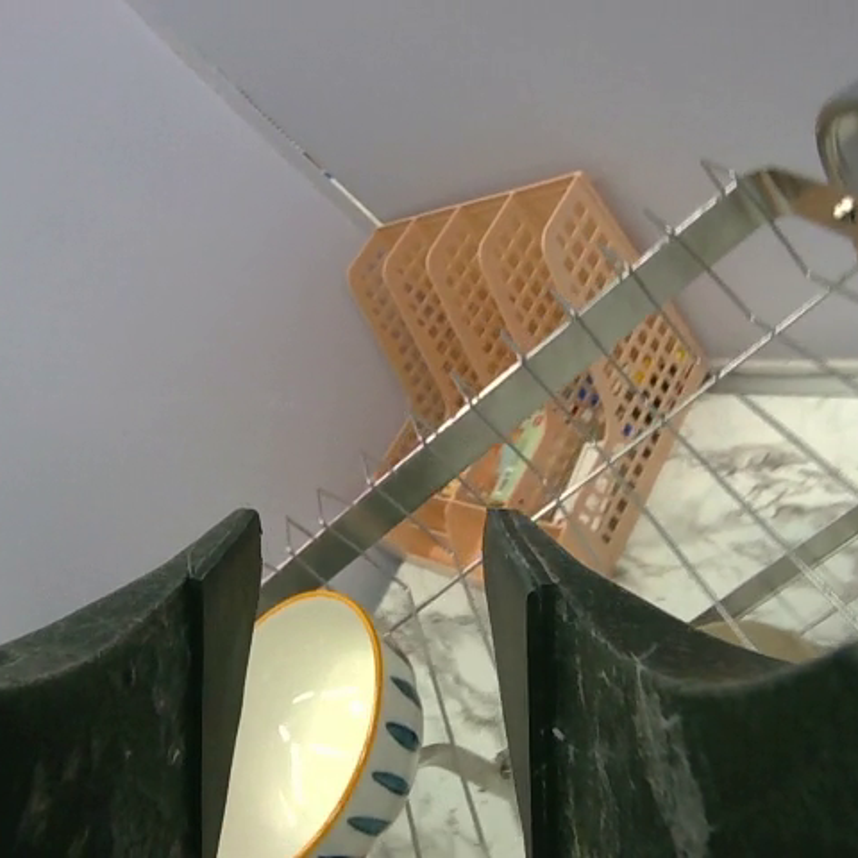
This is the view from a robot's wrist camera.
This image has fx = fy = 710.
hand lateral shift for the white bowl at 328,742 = left by 2.2 centimeters
